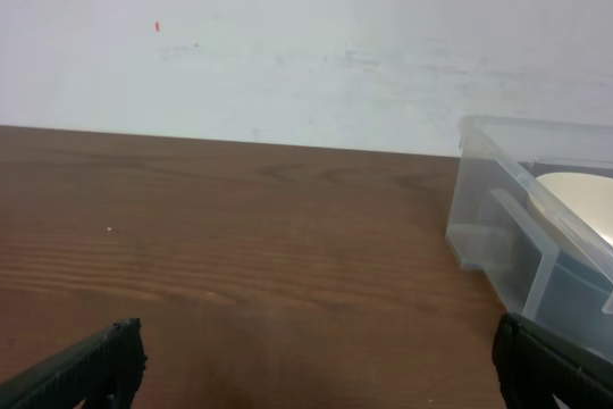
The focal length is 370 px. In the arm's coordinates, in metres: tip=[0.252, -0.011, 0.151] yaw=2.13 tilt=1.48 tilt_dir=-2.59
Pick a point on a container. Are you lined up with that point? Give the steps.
Container: at (589, 297)
Going straight down, the gripper lands: below the image
Error right in the image ≈ 0.181 m
Error up in the image ≈ 0.100 m
Image right, in the arm's axes = (cos(yaw), sin(yaw)) = (cos(2.13), sin(2.13)) = (-0.531, 0.848)
Image up, in the arm's axes = (-sin(yaw), cos(yaw)) = (-0.848, -0.531)
Move = error right · image right + error up · image up = 0.181 · (-0.531, 0.848) + 0.100 · (-0.848, -0.531) = (-0.181, 0.100) m
New position = tip + move = (0.252, -0.011) + (-0.181, 0.100) = (0.071, 0.089) m
Distance to move = √((-0.181)² + 0.100²) = 0.207 m
Lined up (within 0.02 m)? 0.207 ≥ 0.02, so no
